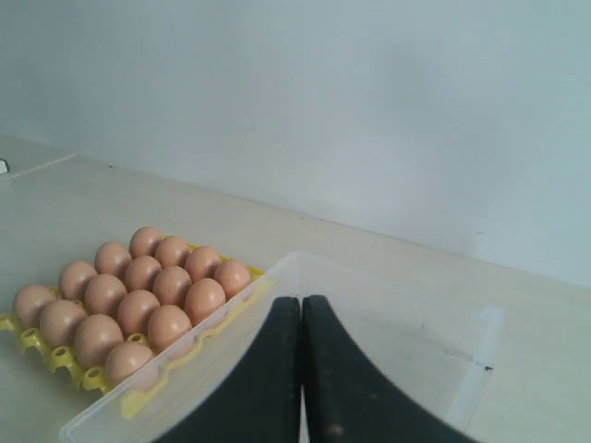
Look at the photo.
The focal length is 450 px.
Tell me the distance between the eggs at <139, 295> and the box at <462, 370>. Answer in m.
Around 0.336 m

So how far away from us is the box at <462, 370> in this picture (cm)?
Around 47.0 cm

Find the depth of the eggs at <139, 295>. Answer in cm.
Around 45.9 cm

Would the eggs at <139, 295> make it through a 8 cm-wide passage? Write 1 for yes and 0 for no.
1

